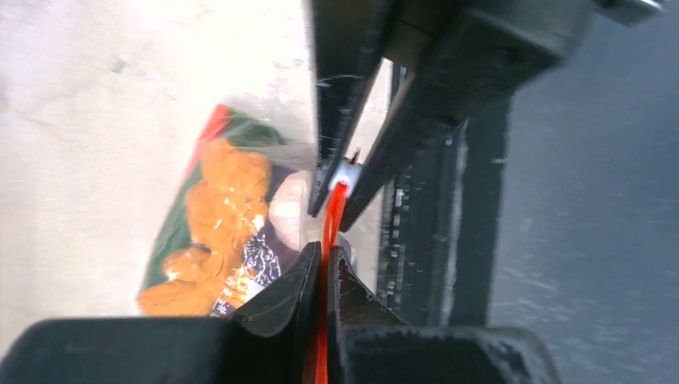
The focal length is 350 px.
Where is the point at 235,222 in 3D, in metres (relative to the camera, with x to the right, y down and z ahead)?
(-0.067, 0.018, 0.214)

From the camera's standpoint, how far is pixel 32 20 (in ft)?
0.99

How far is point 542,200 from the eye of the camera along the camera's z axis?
1.198ft

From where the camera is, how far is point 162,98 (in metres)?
0.32

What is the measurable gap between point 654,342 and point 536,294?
0.525 feet

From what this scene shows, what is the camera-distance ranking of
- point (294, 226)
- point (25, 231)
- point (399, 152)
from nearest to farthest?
1. point (399, 152)
2. point (294, 226)
3. point (25, 231)

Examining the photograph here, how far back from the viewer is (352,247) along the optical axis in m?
0.35

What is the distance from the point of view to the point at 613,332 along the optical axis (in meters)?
0.39

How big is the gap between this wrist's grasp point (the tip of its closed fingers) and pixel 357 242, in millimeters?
208

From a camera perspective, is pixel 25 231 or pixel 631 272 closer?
pixel 25 231

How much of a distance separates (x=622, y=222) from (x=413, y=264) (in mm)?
241

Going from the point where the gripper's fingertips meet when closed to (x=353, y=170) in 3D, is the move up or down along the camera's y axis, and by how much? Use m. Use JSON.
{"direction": "up", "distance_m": 0.034}

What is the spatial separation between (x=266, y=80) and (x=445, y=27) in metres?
0.28

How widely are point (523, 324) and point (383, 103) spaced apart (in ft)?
0.92

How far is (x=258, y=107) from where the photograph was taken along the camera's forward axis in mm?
331

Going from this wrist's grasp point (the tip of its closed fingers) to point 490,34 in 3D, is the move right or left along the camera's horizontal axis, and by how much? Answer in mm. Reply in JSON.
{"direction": "right", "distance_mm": 36}

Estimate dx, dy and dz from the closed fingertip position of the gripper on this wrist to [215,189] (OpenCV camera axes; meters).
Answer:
(-0.075, -0.027, 0.075)

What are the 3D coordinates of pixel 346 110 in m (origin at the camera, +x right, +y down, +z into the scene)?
(0.001, -0.027, 0.111)

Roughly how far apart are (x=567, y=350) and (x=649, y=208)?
184mm

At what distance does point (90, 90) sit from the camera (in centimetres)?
31.1

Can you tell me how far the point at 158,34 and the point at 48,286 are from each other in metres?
0.25

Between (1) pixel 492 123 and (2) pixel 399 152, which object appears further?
(1) pixel 492 123

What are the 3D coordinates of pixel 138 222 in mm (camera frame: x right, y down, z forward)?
(-193, 28, 323)

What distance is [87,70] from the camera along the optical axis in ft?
1.02

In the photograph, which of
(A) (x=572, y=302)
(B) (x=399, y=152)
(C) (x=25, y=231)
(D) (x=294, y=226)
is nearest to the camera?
(B) (x=399, y=152)

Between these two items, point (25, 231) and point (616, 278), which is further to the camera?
point (616, 278)

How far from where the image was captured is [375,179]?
0.13 metres
